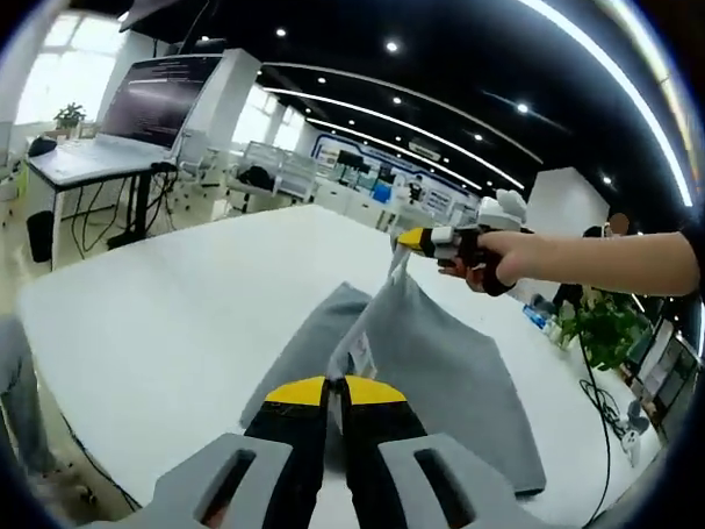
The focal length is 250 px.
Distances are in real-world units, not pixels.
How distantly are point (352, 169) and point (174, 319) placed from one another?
230.98 inches

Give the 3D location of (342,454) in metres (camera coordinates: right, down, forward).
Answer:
(-0.007, 0.153, 0.157)

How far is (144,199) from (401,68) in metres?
3.85

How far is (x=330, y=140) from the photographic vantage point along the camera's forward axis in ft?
17.75

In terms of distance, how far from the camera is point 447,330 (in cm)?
44.8

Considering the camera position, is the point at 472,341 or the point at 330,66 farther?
the point at 330,66

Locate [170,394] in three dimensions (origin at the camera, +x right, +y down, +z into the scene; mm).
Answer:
(-146, 105, 136)

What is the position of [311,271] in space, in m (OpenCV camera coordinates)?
(-0.077, 0.013, 0.462)

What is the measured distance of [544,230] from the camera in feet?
9.43

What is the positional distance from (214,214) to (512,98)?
4271mm

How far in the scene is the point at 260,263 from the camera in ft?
1.34

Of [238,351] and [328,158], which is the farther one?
[328,158]

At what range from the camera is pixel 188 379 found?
159 mm

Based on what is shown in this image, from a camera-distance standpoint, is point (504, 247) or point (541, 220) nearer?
point (504, 247)

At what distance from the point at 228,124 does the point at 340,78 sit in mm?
2322

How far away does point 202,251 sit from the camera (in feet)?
1.17

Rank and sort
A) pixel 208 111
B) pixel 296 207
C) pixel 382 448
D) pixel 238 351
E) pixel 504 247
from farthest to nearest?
1. pixel 208 111
2. pixel 296 207
3. pixel 504 247
4. pixel 238 351
5. pixel 382 448

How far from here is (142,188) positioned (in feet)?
1.42

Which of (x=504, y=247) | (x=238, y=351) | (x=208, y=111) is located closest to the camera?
(x=238, y=351)

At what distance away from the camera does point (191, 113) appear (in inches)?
12.96

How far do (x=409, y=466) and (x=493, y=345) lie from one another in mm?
522

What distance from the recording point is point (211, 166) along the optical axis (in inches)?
116.34

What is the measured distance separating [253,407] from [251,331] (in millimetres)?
99
